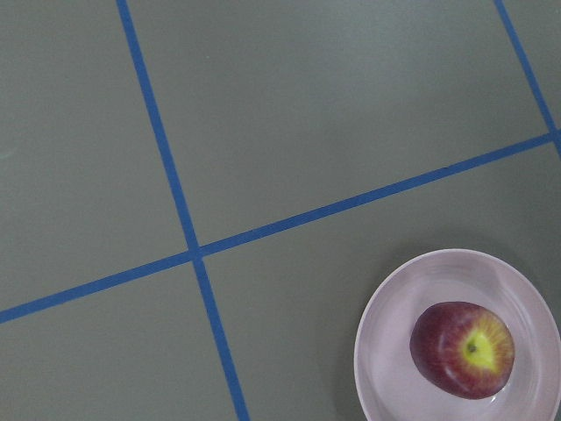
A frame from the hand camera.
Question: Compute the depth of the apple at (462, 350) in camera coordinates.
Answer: Somewhere near 0.327 m.

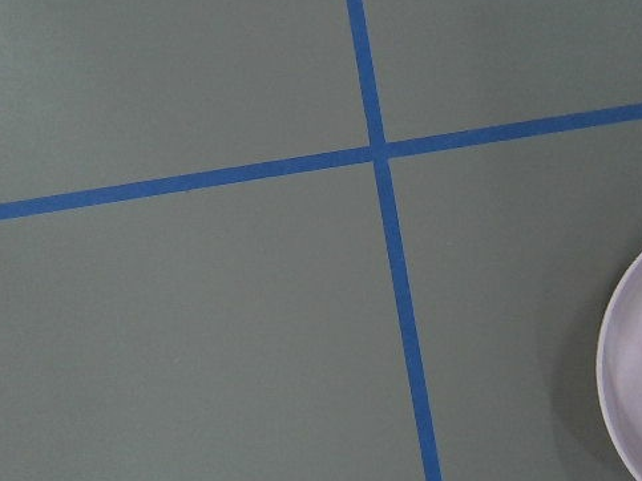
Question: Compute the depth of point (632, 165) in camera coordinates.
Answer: Somewhere near 0.391 m.

